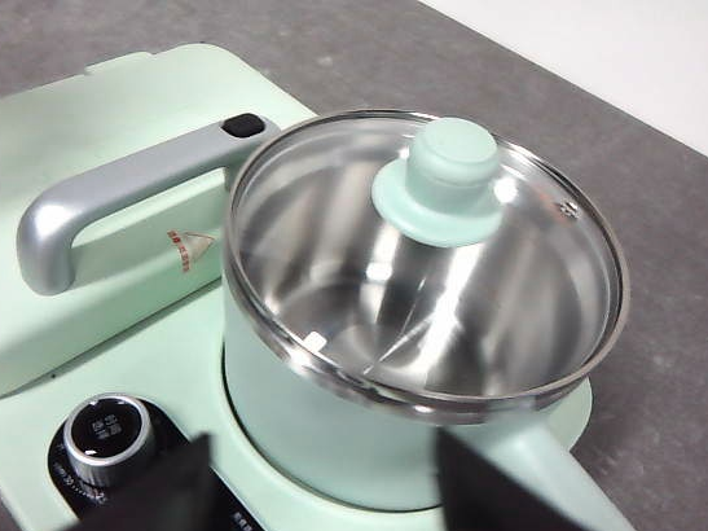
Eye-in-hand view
the lid at column 451, row 281 offset left or right: Right: 0.057 m
the knob at column 109, row 433 left/right from fingers: Left: 0.086 m
